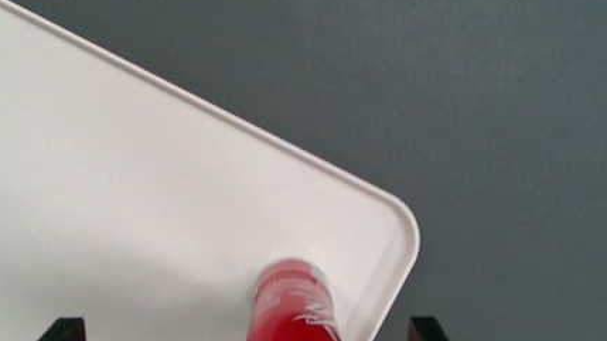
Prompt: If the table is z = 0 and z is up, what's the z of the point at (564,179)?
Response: 0.0 cm

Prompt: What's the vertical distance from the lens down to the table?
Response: 36.6 cm

